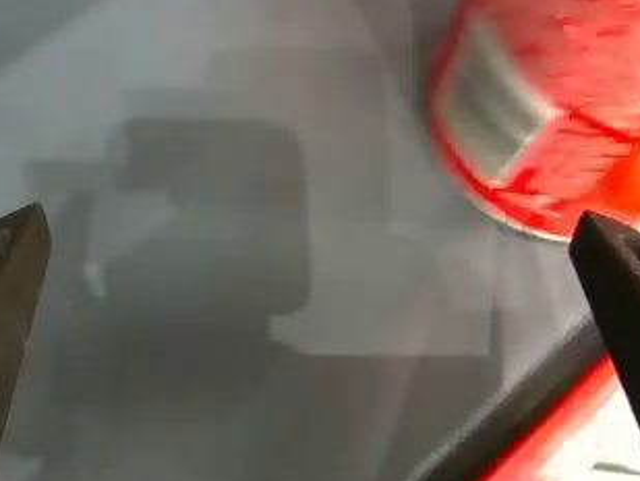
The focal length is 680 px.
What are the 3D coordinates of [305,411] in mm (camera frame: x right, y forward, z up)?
(-4, 148, -37)

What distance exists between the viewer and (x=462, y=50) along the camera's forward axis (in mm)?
140

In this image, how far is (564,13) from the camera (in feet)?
0.363

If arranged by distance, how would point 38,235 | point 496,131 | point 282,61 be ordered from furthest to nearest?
point 282,61 > point 496,131 > point 38,235

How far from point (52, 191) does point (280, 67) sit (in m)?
0.065

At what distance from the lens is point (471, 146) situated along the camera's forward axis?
0.494 ft

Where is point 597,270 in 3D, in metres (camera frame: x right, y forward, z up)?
(0.047, 0.121, -0.005)

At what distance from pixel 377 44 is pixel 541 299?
0.247 ft

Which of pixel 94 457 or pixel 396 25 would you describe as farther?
pixel 396 25

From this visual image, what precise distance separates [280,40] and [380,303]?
7.3 cm

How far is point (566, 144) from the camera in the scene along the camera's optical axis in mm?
130

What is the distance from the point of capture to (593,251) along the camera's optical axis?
0.403ft

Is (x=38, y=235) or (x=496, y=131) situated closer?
(x=38, y=235)

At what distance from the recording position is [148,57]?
0.175 metres

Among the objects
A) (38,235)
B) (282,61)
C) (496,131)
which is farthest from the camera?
(282,61)

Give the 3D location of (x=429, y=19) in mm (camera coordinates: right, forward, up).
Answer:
(28, 181, 57)

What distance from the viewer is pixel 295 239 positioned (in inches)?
6.31

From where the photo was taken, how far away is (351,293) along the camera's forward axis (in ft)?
0.514

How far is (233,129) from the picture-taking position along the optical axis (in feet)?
0.555

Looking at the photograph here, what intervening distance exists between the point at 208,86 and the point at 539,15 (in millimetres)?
86

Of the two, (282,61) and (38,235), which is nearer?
(38,235)

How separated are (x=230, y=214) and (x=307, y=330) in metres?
0.033

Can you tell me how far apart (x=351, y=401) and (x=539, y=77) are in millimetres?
75
